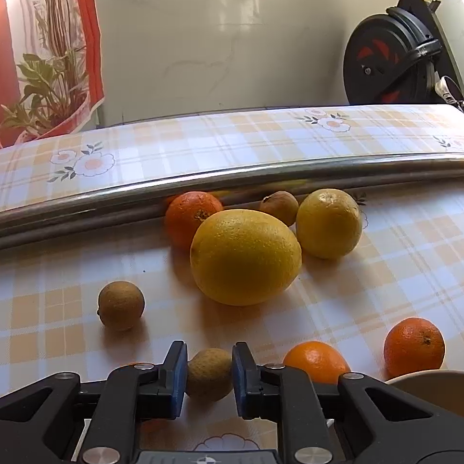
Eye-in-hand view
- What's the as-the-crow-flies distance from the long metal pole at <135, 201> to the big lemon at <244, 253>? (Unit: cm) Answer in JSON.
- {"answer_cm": 9.8}
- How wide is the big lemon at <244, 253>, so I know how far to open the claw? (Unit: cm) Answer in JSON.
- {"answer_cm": 6.2}
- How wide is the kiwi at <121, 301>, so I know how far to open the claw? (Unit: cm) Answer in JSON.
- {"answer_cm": 2.5}
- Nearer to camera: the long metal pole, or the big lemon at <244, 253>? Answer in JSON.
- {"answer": "big lemon"}
